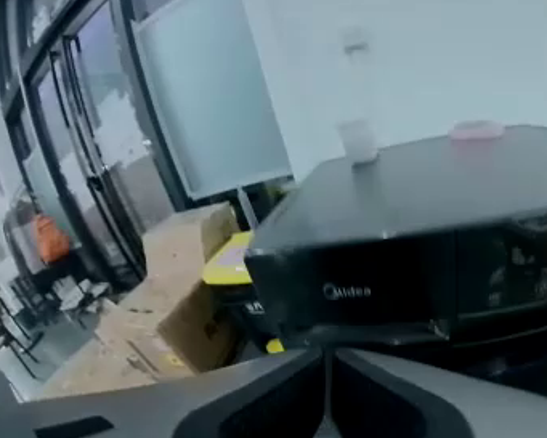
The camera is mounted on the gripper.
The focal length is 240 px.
### Kindly provide the distance between point (x=456, y=332) and the washing machine at pixel (x=467, y=236). (Unit: cm)
Close to 10.3 centimetres.

### please estimate depth for the washing machine at pixel (x=467, y=236)
(Unit: cm)
14.1 centimetres, roughly.

### What distance is point (x=493, y=42) from the camera at in cm?
Around 52.1 centimetres.

